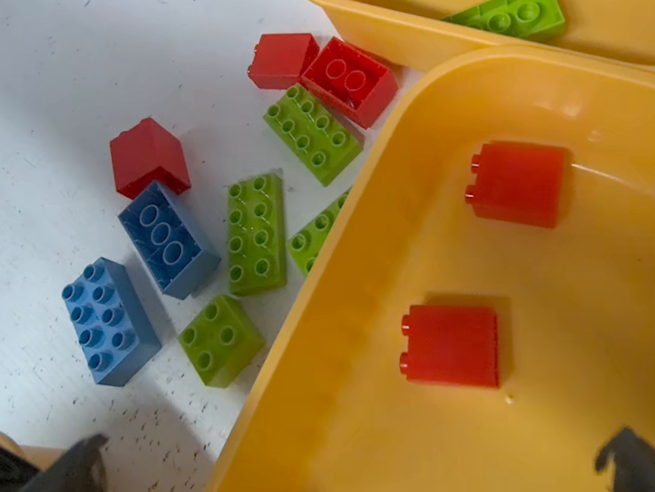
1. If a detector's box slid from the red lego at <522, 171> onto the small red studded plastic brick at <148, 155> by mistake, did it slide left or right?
Left.
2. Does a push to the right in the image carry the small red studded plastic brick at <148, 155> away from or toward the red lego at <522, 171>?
Toward.
